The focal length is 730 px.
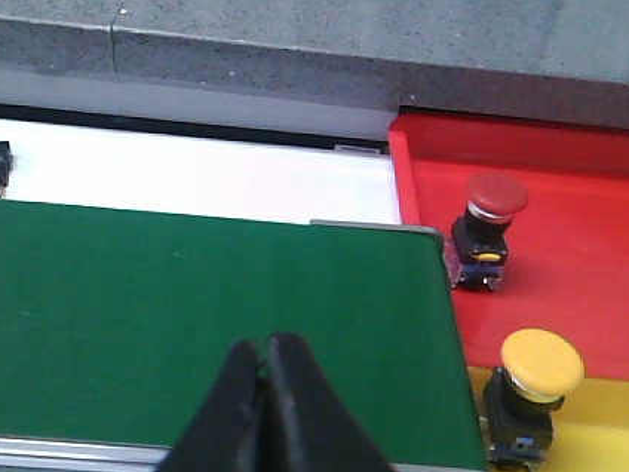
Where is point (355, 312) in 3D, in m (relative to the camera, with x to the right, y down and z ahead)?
(0.021, 0.039, 0.379)

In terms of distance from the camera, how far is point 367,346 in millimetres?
364

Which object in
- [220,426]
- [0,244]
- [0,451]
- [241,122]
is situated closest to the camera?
[220,426]

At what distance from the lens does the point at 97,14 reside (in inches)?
20.85

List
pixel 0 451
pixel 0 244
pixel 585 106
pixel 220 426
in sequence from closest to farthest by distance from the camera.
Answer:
pixel 220 426 < pixel 0 451 < pixel 0 244 < pixel 585 106

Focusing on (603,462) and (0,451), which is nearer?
(0,451)

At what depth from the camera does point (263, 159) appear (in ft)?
1.915

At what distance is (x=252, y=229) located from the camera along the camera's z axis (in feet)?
1.358

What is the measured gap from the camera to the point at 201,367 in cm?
34.2

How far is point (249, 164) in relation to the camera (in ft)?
1.891

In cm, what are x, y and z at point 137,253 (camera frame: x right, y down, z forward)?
(-9.5, 0.9, 38.9)

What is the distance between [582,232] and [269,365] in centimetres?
49.8

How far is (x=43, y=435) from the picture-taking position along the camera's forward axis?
1.007ft

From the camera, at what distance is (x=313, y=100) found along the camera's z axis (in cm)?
56.3

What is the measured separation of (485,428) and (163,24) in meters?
0.352

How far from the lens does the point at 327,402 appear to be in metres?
0.092

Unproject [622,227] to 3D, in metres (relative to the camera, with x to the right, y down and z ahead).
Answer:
(0.228, -0.007, 0.565)

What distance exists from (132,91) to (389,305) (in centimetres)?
29.9

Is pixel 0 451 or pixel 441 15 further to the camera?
pixel 441 15

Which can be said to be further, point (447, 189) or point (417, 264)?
point (447, 189)

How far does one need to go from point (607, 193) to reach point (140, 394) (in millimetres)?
421

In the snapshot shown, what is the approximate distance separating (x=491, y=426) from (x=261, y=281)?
137 mm

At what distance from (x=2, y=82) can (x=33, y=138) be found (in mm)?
52
